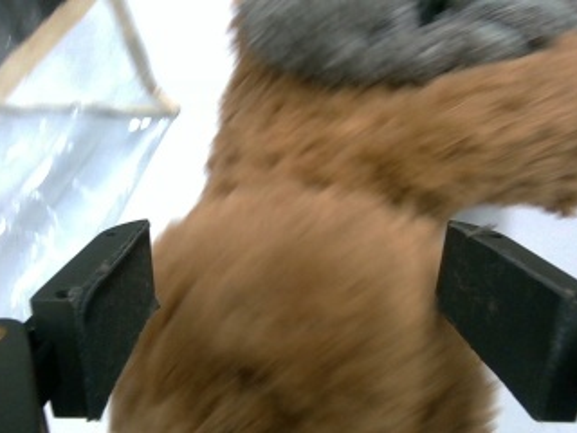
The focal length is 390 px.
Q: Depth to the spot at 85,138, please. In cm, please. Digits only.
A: 32.9
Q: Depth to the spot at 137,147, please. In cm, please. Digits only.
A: 31.6
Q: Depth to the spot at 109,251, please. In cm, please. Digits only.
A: 7.5
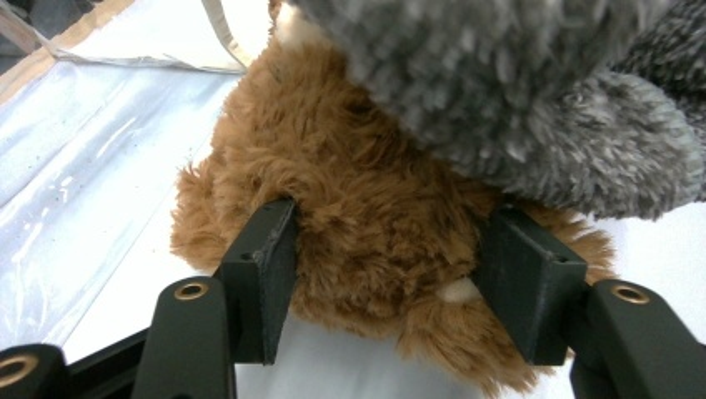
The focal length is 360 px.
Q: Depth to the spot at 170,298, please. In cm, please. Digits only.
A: 6.4
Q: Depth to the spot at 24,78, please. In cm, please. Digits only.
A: 31.1
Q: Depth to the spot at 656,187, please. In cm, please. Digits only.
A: 8.4
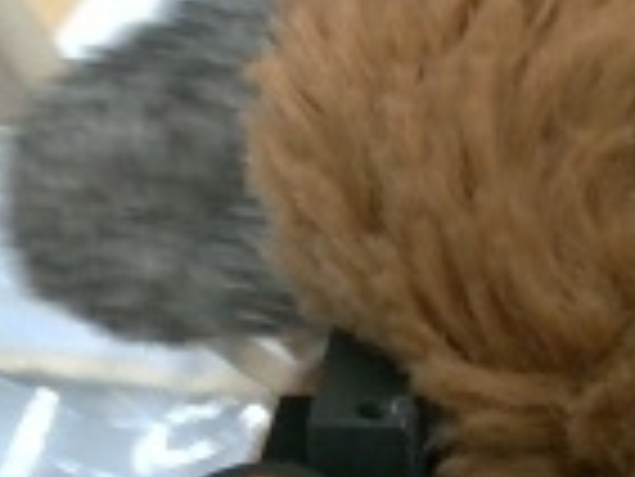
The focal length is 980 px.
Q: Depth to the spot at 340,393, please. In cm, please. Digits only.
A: 8.0
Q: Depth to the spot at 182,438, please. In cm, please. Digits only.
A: 32.4
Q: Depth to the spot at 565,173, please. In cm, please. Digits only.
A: 7.9
